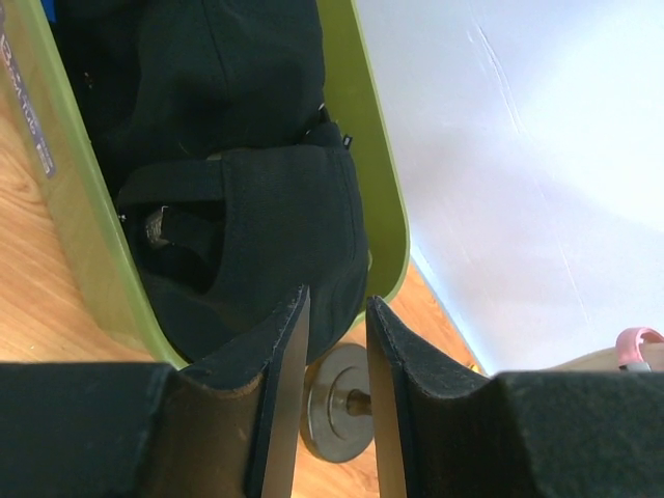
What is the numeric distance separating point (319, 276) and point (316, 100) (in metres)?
0.119

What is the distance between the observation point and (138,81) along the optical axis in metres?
0.202

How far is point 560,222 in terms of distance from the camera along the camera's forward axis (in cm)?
57.3

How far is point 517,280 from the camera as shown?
69.7 cm

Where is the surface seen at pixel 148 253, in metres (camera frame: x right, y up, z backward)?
(-0.099, -0.001, -0.211)

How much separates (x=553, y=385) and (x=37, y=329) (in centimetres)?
37.9

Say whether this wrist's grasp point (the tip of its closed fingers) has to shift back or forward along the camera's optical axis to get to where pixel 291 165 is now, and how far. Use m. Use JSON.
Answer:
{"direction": "forward", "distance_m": 0.033}

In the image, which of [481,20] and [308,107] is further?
[481,20]

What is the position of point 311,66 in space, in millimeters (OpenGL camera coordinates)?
(-15, 104, -226)

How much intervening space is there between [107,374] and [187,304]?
17.9 centimetres

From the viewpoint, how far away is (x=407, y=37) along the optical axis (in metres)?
0.473

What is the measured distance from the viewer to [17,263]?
306 mm

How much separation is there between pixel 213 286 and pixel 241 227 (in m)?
0.028

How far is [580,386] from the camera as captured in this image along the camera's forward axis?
1.33 inches

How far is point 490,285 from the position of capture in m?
0.735

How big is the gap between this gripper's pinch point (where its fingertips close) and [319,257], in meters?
0.052

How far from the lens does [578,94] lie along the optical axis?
1.452ft

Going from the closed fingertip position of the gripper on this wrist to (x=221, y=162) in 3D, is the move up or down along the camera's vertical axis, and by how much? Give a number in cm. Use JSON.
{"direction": "up", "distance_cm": 5.6}

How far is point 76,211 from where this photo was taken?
0.808ft

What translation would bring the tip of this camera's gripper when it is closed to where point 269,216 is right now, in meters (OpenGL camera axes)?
(-0.030, 0.034, -0.028)

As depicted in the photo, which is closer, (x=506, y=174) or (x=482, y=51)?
(x=482, y=51)

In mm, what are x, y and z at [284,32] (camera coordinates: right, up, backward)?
(-27, 111, -204)

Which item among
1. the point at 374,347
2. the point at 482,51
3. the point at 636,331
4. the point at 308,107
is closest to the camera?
the point at 374,347

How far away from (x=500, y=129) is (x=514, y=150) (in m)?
0.036

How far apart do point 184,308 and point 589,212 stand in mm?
542

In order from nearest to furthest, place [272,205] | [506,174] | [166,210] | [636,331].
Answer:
1. [272,205]
2. [166,210]
3. [636,331]
4. [506,174]

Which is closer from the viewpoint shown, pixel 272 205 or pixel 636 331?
pixel 272 205
